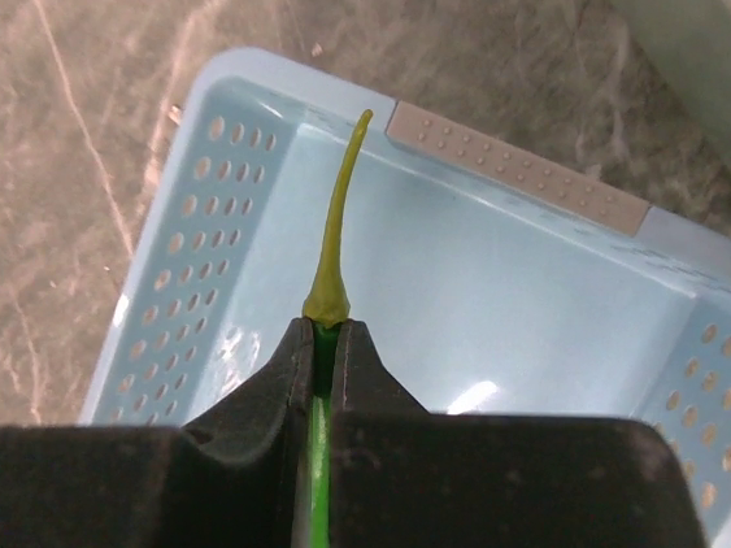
Question: In three-dimensional space, how far apart are point (492, 392) and point (69, 59), in m? Round it. Digits only.
Answer: 0.26

Question: What's the spatial distance between point (725, 536) and point (684, 439), in m? Round it. Digits only.
Answer: 0.04

Question: From the camera, how far is point (492, 392), in m? Round it. Digits only.
Answer: 0.26

Question: Tell me the distance from the viewpoint to point (684, 439). (Unit: m) Round it. Digits only.
Answer: 0.21

Question: Depth reading at point (725, 536), in m? Round it. Digits only.
Answer: 0.17

Question: Please report how much more distance separates the camera from point (65, 69) than from point (660, 318). (Unit: m) Round it. Digits only.
Answer: 0.04

Question: Would point (122, 394) be more than 0.38 meters from the camera in this shot? True or false?
Answer: False.

Question: Give me the direct distance from point (122, 394) to point (660, 318). (Unit: m) Round it. Digits only.
Answer: 0.22

